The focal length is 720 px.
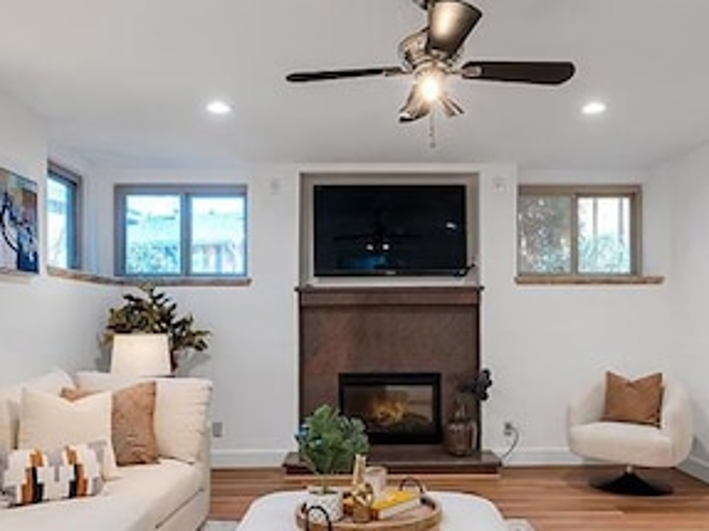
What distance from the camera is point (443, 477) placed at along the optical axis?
5202 mm

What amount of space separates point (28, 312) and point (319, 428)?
2.38 m

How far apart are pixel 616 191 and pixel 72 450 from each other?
4.89m

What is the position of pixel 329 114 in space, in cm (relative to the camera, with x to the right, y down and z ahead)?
(-15, -92, 449)

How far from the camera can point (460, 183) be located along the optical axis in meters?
5.91

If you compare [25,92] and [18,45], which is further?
[25,92]

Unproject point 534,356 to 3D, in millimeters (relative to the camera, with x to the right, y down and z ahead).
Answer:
(1483, 761, 5794)

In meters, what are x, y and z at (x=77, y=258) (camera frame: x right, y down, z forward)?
(-2.22, -0.04, 5.82)

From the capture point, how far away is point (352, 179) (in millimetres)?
5931

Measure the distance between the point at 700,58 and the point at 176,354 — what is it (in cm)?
416

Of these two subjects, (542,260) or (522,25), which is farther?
(542,260)

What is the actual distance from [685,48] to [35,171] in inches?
147

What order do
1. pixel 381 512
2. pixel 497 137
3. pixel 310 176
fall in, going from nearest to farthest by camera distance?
pixel 381 512 → pixel 497 137 → pixel 310 176

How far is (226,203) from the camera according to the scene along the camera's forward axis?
6.11m

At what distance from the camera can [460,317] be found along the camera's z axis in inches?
230

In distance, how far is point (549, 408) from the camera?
5753 mm

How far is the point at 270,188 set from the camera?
588cm

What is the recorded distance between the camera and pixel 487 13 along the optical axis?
3.01m

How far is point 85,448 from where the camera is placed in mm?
3155

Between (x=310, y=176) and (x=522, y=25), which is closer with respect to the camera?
(x=522, y=25)

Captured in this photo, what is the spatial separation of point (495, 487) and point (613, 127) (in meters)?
2.61

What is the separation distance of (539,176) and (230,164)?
2.60 metres

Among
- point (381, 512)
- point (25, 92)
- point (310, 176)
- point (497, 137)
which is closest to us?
point (381, 512)
